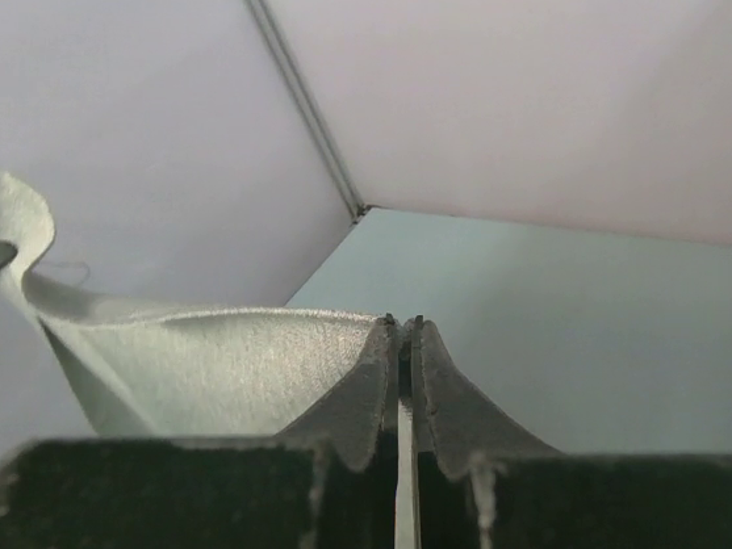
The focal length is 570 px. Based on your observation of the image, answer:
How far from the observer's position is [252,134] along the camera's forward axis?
1072 mm

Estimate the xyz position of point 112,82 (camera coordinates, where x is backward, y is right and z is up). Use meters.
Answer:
(-0.873, -0.378, 0.289)

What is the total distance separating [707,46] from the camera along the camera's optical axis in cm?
62.8

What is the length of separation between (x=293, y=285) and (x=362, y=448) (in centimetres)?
114.5

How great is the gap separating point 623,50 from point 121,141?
2.424ft

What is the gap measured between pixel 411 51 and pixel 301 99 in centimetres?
29.5

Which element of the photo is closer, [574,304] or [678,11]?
[678,11]

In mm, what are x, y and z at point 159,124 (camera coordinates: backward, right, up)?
(-938, -331, 243)

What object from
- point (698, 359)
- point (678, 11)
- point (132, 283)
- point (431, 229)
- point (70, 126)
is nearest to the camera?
point (678, 11)

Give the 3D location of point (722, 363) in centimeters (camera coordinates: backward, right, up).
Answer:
(-66.1, 43.8, -10.9)

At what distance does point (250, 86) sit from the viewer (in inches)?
41.20

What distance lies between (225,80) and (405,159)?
35.1 centimetres

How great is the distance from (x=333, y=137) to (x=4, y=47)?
1.867ft

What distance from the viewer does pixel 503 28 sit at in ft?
2.529

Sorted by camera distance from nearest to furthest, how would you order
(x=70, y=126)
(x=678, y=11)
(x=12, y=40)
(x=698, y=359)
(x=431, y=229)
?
(x=678, y=11) < (x=698, y=359) < (x=12, y=40) < (x=70, y=126) < (x=431, y=229)

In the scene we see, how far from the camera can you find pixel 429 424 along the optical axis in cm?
8.1

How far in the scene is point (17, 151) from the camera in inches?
31.62

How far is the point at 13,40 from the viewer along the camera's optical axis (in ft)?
2.532

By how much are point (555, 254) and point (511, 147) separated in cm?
18.9

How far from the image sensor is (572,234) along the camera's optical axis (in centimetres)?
93.3

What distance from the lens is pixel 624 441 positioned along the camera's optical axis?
64.1cm

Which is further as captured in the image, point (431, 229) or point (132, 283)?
point (431, 229)
